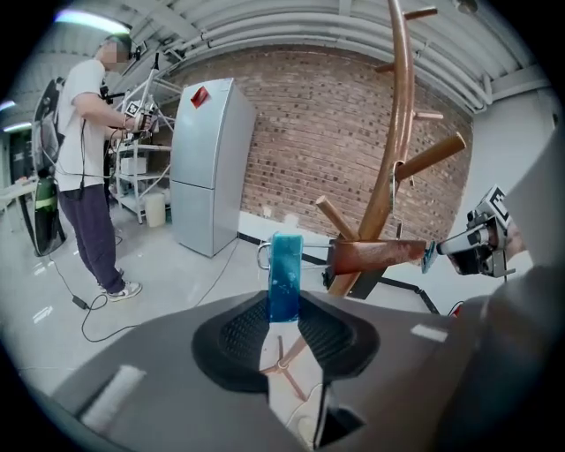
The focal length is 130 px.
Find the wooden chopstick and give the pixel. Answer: The camera can't see the wooden chopstick from here.
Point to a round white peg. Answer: There isn't a round white peg in this view.
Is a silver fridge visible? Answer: Yes.
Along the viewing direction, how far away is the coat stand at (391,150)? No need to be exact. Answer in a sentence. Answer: The distance from the camera to the coat stand at (391,150) comes out to 5 inches.
